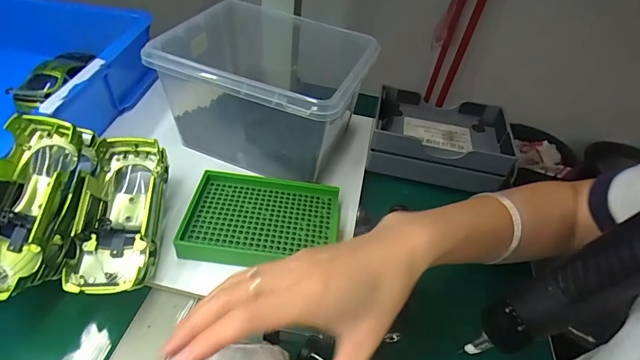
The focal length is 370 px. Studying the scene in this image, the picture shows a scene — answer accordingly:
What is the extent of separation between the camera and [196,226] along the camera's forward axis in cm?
33.6

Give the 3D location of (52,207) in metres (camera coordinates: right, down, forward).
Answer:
(-0.197, 0.020, 0.273)

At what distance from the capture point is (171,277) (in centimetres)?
31.7

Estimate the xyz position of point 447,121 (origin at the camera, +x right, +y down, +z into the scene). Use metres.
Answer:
(0.156, -0.072, 0.451)

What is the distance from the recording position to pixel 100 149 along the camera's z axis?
0.321m

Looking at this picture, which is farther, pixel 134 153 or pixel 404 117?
pixel 404 117

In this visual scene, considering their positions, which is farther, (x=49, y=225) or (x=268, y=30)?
(x=268, y=30)

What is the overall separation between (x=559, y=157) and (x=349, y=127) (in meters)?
0.856

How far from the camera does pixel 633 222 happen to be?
21.6cm

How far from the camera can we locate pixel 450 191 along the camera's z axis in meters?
0.429

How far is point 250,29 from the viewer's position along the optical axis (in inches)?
17.89

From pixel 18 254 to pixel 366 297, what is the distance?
0.853ft

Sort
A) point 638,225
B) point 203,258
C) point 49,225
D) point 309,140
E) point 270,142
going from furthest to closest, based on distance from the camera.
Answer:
point 270,142, point 309,140, point 203,258, point 49,225, point 638,225

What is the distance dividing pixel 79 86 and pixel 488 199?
1.277ft

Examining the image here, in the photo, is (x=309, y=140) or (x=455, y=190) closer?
(x=309, y=140)

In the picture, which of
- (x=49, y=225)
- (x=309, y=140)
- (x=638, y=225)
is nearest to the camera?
(x=638, y=225)

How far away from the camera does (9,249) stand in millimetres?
275

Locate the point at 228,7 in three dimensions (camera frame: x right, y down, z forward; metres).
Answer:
(-0.106, -0.201, 0.428)

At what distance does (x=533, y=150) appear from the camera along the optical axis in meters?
1.053

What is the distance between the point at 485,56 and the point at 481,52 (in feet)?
0.078

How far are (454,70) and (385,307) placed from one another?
2.811ft

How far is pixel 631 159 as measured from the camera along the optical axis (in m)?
1.108
